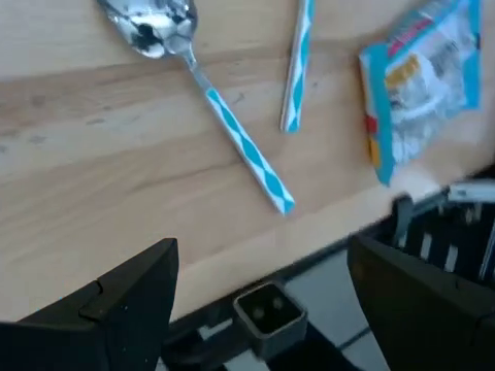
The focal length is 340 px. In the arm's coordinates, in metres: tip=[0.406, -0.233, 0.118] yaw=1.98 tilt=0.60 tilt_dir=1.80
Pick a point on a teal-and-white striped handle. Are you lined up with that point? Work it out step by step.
Teal-and-white striped handle: at (294, 94)
Going straight down, the gripper lands at: (137, 152)
Gap right in the image ≈ 0.111 m
Gap up in the image ≈ 0.023 m
Image right, in the arm's axes = (cos(yaw), sin(yaw)) = (cos(1.98), sin(1.98)) = (-0.398, 0.917)
Image up, in the arm's axes = (-sin(yaw), cos(yaw)) = (-0.917, -0.398)
Move = gap right · image right + gap up · image up = 0.111 · (-0.398, 0.917) + 0.023 · (-0.917, -0.398) = (-0.065, 0.093) m
Goal = tip + move = (0.406, -0.233) + (-0.065, 0.093) = (0.341, -0.140) m
Distance to move = √((-0.065)² + 0.093²) = 0.113 m
Lined up (within 0.02 m)? 0.113 ≥ 0.02, so no
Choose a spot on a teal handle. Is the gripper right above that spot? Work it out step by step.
Teal handle: at (271, 183)
Going straight down, the gripper lands at: (137, 152)
Gap right in the image ≈ 0.090 m
Gap up in the image ≈ -0.038 m
Image right, in the arm's axes = (cos(yaw), sin(yaw)) = (cos(1.98), sin(1.98)) = (-0.398, 0.917)
Image up, in the arm's axes = (-sin(yaw), cos(yaw)) = (-0.917, -0.398)
Move = gap right · image right + gap up · image up = 0.090 · (-0.398, 0.917) + (-0.038) · (-0.917, -0.398) = (-0.001, 0.098) m
Goal = tip + move = (0.406, -0.233) + (-0.001, 0.098) = (0.405, -0.135) m
Distance to move = √((-0.001)² + 0.098²) = 0.098 m
Lined up (within 0.02 m)? 0.098 ≥ 0.02, so no
